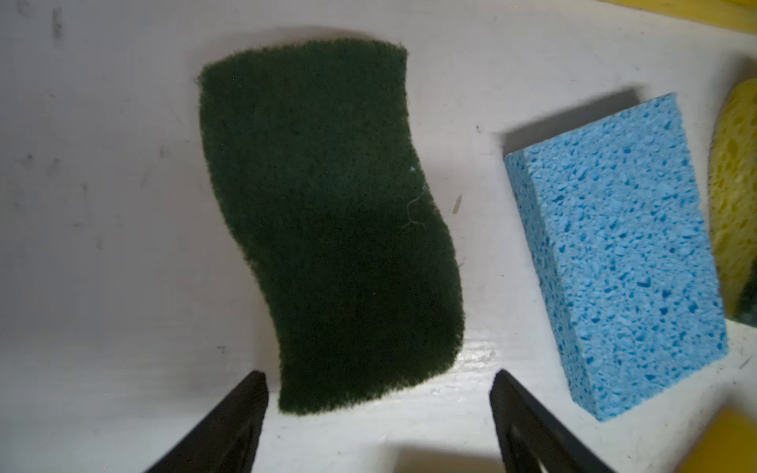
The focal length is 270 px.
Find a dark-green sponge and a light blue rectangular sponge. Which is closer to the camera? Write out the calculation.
Dark-green sponge: at (340, 232), depth ~ 8.6 cm
Light blue rectangular sponge: at (605, 189), depth ~ 11.1 cm
Depths: 8.6 < 11.1
Closer to the camera: dark-green sponge
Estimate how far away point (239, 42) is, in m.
0.10
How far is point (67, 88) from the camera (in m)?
0.09
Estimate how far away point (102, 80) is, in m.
0.10
